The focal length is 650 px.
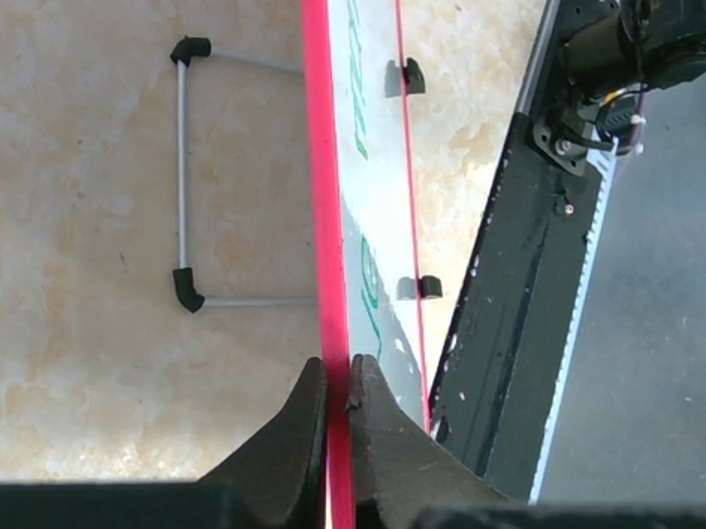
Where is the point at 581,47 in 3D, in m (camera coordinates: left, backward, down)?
(-0.192, -0.551, -0.183)

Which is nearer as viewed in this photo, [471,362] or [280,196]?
[280,196]

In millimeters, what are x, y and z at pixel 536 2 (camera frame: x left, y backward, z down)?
(-161, -577, -231)

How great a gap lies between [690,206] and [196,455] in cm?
57.9

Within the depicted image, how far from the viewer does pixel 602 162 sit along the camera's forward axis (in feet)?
1.975

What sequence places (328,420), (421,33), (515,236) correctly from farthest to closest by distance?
(515,236) → (421,33) → (328,420)

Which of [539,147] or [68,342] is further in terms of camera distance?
[539,147]

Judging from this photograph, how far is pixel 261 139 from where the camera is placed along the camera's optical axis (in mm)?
399

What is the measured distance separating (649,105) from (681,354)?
253 mm

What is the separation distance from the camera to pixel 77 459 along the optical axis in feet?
1.042

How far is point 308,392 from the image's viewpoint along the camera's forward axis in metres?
0.116

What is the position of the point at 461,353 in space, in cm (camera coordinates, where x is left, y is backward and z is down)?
(-8.0, -47.6, 6.6)

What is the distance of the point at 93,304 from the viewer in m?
0.331

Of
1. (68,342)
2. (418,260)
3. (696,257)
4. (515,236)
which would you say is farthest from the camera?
(696,257)

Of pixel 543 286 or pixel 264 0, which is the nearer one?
pixel 264 0

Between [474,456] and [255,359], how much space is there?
19.4 cm

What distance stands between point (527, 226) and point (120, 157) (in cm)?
32.7

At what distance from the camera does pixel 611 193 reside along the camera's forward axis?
605 millimetres

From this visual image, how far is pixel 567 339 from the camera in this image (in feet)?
1.783

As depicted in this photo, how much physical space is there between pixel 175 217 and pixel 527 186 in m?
0.303

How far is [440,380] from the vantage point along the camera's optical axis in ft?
1.520

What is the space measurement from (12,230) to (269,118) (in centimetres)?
16.4

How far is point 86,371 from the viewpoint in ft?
1.067
